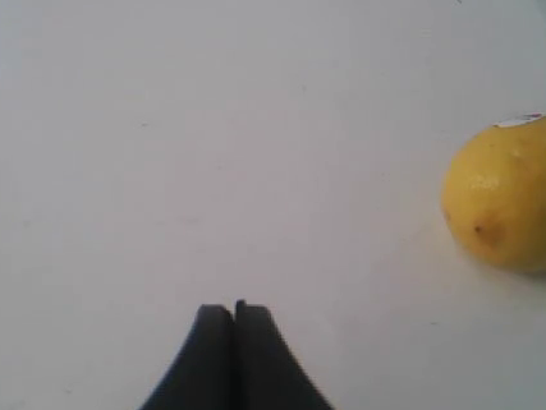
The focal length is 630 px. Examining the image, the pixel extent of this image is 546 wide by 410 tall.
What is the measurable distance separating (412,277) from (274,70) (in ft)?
0.473

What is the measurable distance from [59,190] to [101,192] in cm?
2.0

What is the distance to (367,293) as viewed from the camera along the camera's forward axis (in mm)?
253

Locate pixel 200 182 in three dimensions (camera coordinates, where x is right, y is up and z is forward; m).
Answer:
(-0.034, 0.011, 0.290)

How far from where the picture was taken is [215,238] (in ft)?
0.886

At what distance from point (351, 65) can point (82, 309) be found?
195 mm

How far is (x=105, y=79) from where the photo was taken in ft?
1.112

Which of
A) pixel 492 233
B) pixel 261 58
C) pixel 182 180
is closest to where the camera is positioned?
pixel 492 233

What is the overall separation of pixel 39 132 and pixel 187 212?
3.79 inches

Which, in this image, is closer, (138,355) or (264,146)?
(138,355)

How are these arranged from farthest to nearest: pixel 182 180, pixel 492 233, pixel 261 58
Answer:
pixel 261 58 > pixel 182 180 > pixel 492 233

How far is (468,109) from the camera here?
0.324 m

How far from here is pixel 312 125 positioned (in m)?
0.316

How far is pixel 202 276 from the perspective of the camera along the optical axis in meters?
0.257

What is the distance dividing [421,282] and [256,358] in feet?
0.569

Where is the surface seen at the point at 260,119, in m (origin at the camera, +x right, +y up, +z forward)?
(-0.007, 0.044, 0.319)

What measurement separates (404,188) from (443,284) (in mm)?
51

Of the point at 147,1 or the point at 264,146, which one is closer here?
the point at 264,146

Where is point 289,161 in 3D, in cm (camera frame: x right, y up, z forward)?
(0.8, 2.1, 30.0)

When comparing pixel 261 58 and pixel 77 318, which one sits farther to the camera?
pixel 261 58

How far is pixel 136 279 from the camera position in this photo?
0.255 m

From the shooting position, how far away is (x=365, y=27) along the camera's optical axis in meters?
0.370

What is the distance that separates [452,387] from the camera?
0.230 meters
